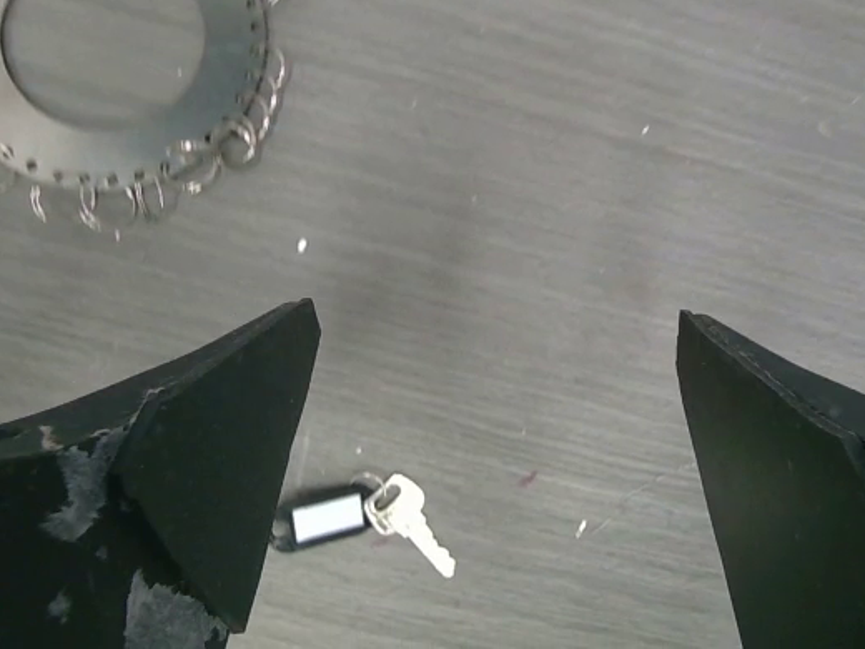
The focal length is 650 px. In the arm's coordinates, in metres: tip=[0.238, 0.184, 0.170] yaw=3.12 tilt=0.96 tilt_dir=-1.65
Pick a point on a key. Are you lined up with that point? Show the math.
Key: at (400, 516)
Going straight down, the gripper lands at: (469, 315)
Error right in the image ≈ -0.030 m
Error up in the image ≈ -0.091 m
Image right, in the arm's axes = (cos(yaw), sin(yaw)) = (cos(3.12), sin(3.12)) = (-1.000, 0.022)
Image up, in the arm's axes = (-sin(yaw), cos(yaw)) = (-0.022, -1.000)
Move = error right * image right + error up * image up = -0.030 * (-1.000, 0.022) + (-0.091) * (-0.022, -1.000) = (0.032, 0.090) m
New position = tip + move = (0.238, 0.184) + (0.032, 0.090) = (0.270, 0.274) m
Distance to move = sqrt(0.032^2 + 0.090^2) = 0.096 m
Lined up (within 0.02 m)? 0.096 >= 0.02, so no
